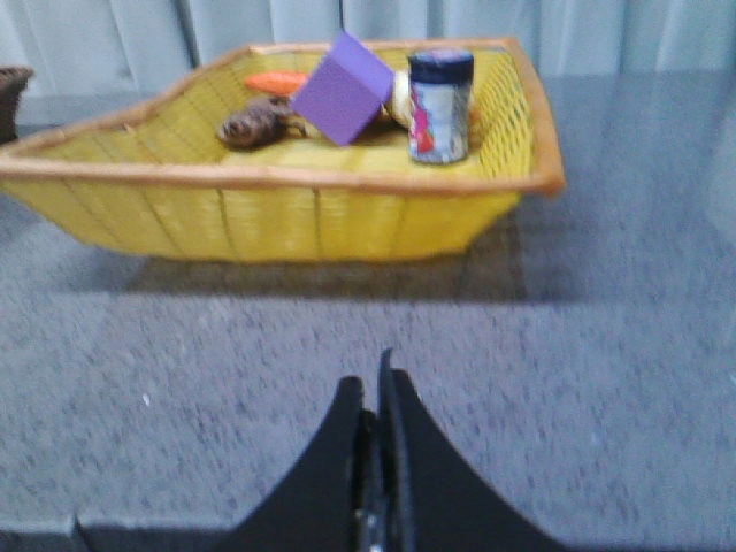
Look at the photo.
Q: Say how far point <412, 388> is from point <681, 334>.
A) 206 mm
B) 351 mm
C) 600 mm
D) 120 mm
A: A
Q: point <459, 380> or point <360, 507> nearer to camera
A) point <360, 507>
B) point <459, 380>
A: A
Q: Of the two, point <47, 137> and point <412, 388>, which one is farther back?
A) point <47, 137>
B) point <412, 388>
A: A
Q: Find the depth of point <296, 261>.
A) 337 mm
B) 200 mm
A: A
